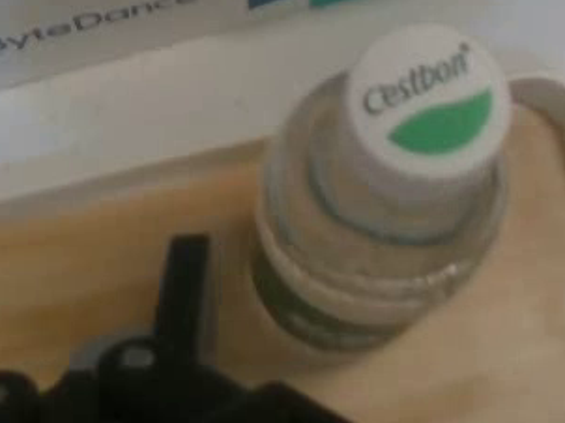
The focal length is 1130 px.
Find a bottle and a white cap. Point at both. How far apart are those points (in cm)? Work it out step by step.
Bottle: at (384, 178), depth ~ 22.8 cm
White cap: at (425, 111), depth ~ 22.4 cm
Difference in the image plane ~ 1.6 cm
Depth difference = 22.8 - 22.4 = 0.4 cm
Total distance = sqrt(difference in the image plane**2 + depth difference**2) = sqrt(1.6**2 + 0.4**2) = 1.6 cm
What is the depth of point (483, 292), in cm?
39.2
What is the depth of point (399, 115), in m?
0.224
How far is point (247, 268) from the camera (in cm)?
39.0
